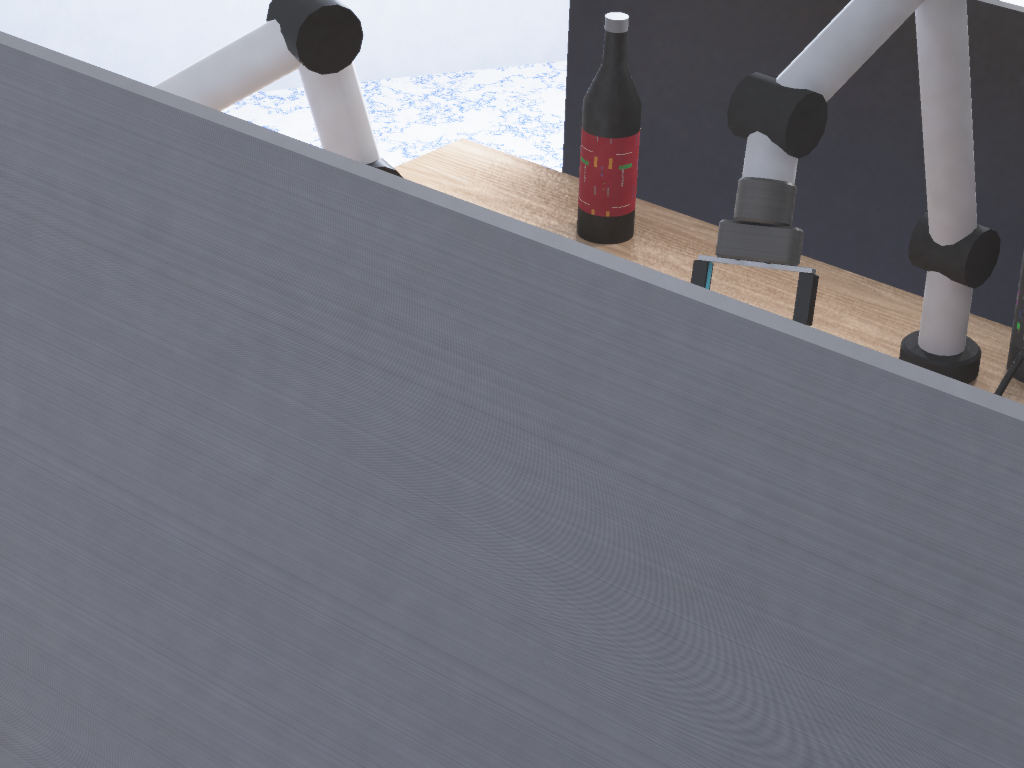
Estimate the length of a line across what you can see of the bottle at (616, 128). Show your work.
Real span ≈ 7.3 cm
Edge pixels: (582, 126), (639, 130)
Span in pixels = sqrt((639 - 582)^2 + (130 - 126)^2) = 57 px
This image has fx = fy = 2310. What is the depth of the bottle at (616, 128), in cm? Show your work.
Depth = focal length * real span / span in pixels = 2310 * 7.3 / 57 = 295.8 cm
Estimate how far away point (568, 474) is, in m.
1.73
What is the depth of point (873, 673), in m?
1.61
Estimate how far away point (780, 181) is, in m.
2.41
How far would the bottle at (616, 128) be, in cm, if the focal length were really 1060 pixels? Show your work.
Depth = focal length * real span / span in pixels = 1060 * 7.3 / 57 = 135.8 cm
